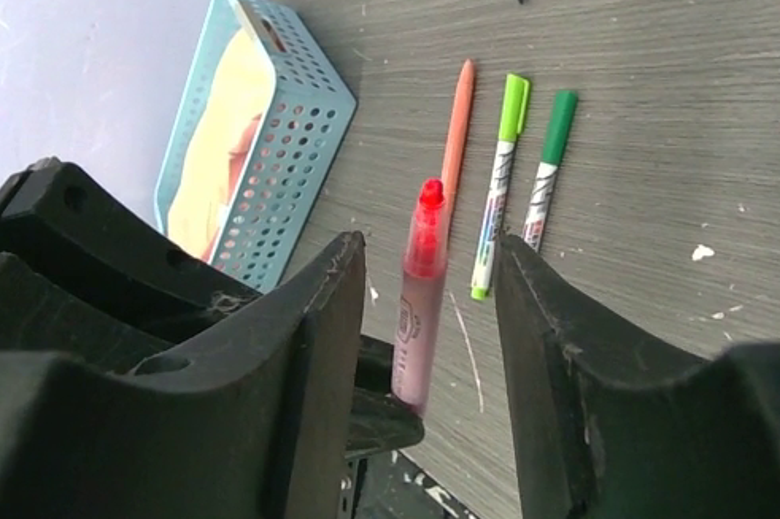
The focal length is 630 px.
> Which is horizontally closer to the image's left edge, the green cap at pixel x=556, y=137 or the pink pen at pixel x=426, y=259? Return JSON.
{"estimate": "the pink pen"}
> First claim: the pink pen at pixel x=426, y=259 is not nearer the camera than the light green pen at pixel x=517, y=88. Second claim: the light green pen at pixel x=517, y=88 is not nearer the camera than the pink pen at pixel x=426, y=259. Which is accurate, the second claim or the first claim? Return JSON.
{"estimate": "the second claim"}
